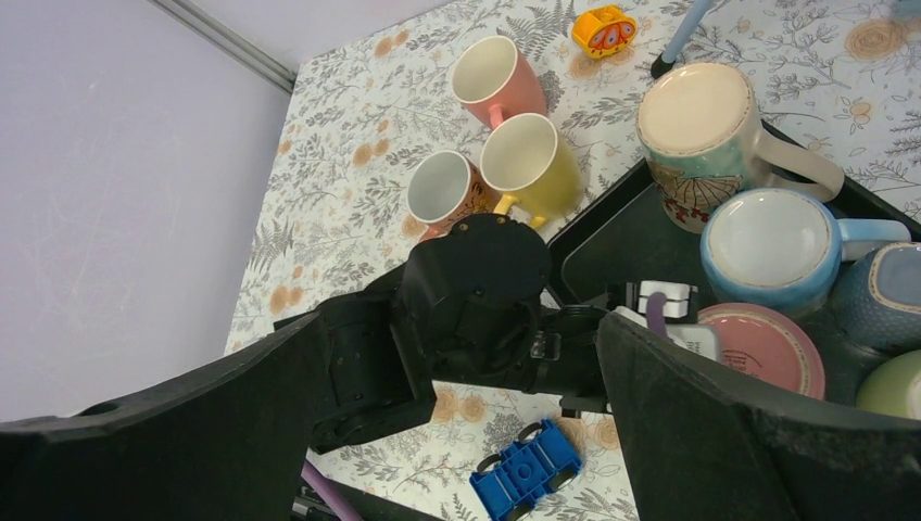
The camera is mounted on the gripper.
[request] If I crop a thin strip at a time from the left side, which of the green mug at (896, 396) or the patterned mug at (699, 124) stays in the picture longer?
[reply] The green mug
[request] If the arms must not cross, with one working from the image's left and the other from its right, which object goes to the right arm, the green mug at (896, 396) or the blue toy car at (525, 472)?
[reply] The green mug
[request] In a nearest-first ordering of the green mug at (896, 396) and the blue toy car at (525, 472) by distance from the camera, would placing the blue toy car at (525, 472) first be wrong or correct?
[reply] Wrong
[request] Zoomed in at the top of this image and scrolling down, which of the patterned mug at (699, 124) or the blue toy car at (525, 472) comes into view first?
[reply] The patterned mug
[request] After an up-down flip of the picture, where would the blue toy car at (525, 472) sit relative to the patterned mug at (699, 124): right or left?
[reply] Left
[request] To shove the black tray at (608, 244) toward the middle of the image, which side of it do you press on, left or right?
[reply] Right
